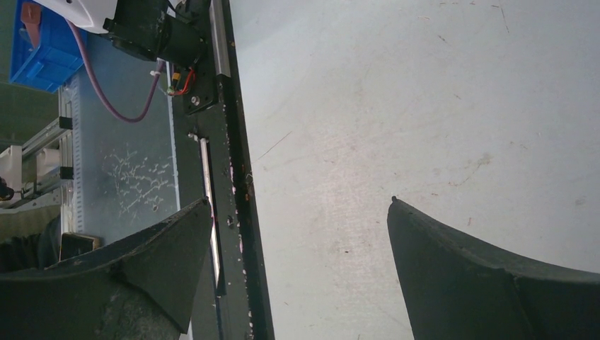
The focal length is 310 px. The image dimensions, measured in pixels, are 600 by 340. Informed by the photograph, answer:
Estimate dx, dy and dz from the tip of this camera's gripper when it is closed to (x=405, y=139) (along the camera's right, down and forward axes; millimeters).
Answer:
(105, -48, 156)

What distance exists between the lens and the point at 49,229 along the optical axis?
0.955 metres

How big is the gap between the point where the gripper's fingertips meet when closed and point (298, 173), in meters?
0.223

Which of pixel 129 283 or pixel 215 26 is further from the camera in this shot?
pixel 215 26

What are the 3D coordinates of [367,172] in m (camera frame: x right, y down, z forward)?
(0.069, 0.002, 0.325)

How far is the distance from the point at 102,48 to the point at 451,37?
0.711 meters

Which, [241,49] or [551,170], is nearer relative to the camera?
[551,170]

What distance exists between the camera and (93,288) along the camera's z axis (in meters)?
0.063

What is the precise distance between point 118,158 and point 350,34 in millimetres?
505

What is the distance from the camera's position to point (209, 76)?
46.0 centimetres

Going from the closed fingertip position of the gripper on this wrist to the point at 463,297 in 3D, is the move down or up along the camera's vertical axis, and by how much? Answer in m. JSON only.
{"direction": "down", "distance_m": 0.017}

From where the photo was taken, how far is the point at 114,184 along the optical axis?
23.61 inches

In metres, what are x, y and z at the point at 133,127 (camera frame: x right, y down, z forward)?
(-0.322, -0.082, 0.578)

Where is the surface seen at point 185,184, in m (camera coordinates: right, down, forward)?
(-0.184, 0.023, 0.481)

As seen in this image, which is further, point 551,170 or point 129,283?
point 551,170

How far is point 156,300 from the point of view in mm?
90

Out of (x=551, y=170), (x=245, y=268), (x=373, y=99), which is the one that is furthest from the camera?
(x=245, y=268)

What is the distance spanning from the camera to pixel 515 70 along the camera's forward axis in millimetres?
259

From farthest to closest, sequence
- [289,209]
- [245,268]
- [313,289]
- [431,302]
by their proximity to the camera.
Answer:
[245,268]
[289,209]
[313,289]
[431,302]

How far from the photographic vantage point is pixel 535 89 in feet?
0.820

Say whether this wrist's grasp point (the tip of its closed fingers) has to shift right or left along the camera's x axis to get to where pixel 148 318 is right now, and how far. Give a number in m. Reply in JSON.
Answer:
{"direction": "left", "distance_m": 0.042}

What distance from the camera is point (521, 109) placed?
0.254m

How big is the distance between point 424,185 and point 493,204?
0.192 ft

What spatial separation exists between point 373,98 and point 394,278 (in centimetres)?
18.6

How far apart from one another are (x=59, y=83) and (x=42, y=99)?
3.279 feet

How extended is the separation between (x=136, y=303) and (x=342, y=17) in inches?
14.13

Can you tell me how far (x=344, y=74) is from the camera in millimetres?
347
